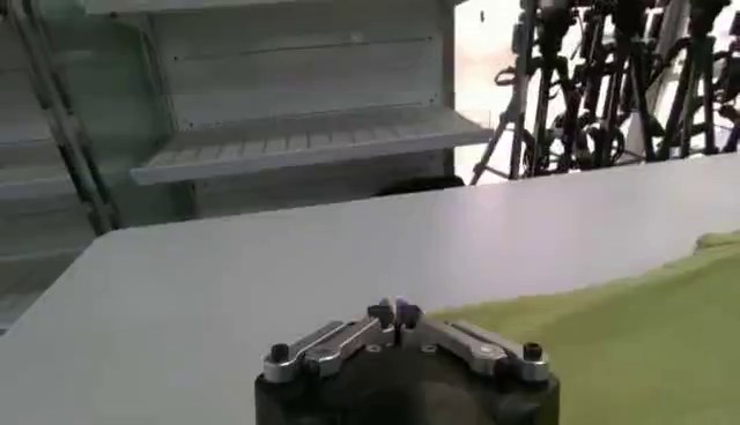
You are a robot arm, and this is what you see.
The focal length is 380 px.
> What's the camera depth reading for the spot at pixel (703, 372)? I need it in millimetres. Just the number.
244
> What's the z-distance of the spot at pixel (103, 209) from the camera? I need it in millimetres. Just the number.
803
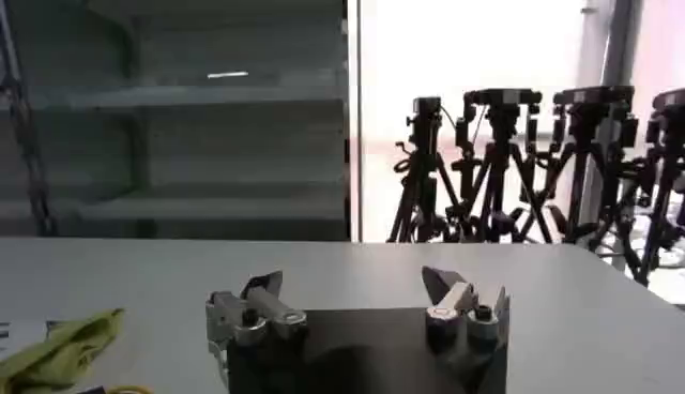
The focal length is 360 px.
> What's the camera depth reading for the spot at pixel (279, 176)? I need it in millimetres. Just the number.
1457
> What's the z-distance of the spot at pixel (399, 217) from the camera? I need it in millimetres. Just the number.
1396
